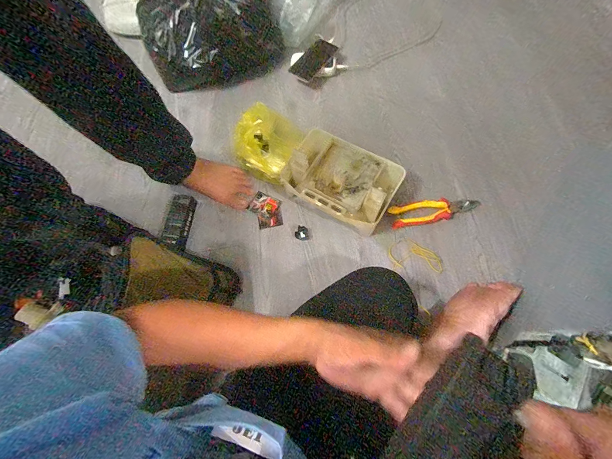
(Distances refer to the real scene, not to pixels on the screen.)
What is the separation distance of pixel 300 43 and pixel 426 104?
0.409m

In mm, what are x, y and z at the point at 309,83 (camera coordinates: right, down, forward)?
(10, -417, 828)

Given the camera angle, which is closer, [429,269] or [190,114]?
[429,269]

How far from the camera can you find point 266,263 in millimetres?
666

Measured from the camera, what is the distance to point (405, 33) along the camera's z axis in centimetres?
91.5

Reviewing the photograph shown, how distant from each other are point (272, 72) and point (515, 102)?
67.0cm

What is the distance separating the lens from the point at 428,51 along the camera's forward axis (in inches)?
34.83

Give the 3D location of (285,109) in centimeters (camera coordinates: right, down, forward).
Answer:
(-5.7, -33.4, 80.8)

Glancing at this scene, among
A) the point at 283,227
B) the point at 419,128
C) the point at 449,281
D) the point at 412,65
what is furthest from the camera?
the point at 412,65

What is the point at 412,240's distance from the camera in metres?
0.654

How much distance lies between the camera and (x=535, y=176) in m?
0.690

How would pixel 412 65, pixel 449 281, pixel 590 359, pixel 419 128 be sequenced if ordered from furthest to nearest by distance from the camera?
pixel 412 65 > pixel 419 128 > pixel 449 281 > pixel 590 359

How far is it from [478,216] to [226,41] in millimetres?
792

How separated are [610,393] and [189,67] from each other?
1.092 metres

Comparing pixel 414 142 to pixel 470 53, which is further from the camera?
pixel 470 53

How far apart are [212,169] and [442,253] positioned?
0.581 metres

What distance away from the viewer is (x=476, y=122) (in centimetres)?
76.2

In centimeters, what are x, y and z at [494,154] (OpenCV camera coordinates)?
(47.1, -18.7, 72.6)

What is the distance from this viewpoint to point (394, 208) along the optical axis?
0.677 m

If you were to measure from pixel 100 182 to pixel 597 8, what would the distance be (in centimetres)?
174.8

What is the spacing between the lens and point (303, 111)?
809mm

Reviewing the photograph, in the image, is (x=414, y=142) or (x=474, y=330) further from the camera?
(x=414, y=142)

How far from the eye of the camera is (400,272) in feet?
2.087
